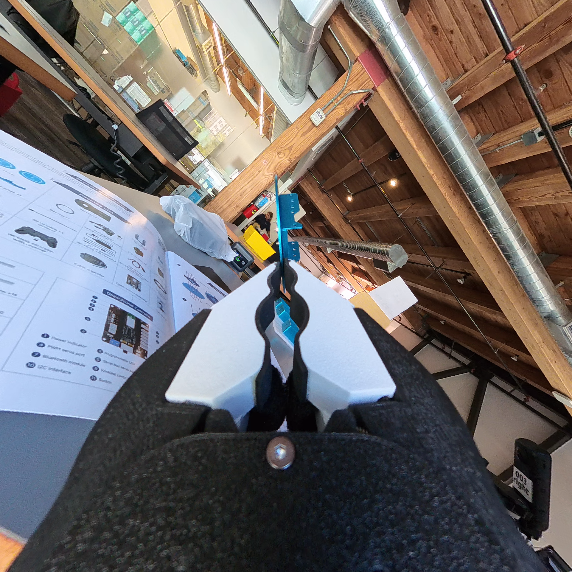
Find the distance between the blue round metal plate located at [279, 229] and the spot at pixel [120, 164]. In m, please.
Straight line: 1.62 metres.

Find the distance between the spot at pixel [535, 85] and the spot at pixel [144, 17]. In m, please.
Straight line: 4.84 metres.

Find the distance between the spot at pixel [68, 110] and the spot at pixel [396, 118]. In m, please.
Straight line: 3.93 metres.

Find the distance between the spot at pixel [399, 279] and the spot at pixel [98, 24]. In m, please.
Straight line: 5.25 metres.

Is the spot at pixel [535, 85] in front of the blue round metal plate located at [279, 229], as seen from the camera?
no

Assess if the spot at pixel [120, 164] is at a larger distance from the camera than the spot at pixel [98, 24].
no

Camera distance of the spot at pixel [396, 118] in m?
Estimated at 2.57 metres.

